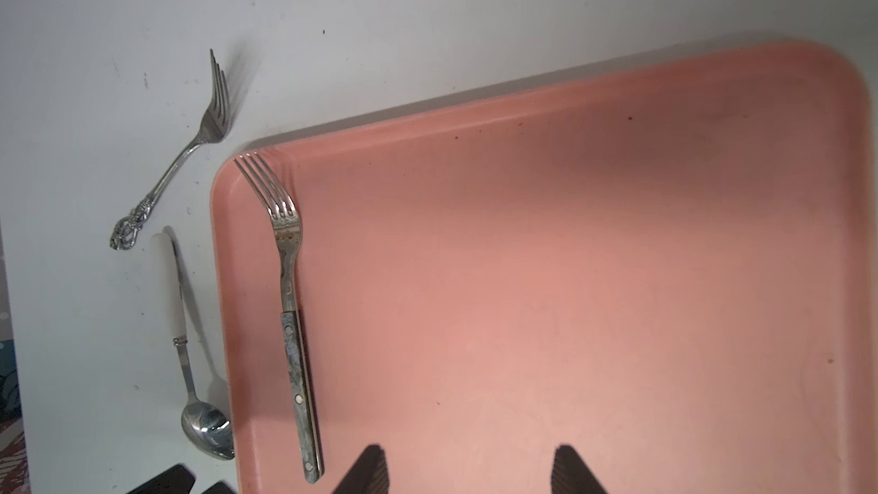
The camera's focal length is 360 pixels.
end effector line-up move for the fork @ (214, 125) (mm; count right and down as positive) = (-198, -51)
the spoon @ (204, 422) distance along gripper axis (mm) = 145
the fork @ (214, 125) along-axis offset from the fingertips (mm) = 226
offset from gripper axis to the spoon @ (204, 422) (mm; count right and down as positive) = (-219, 155)
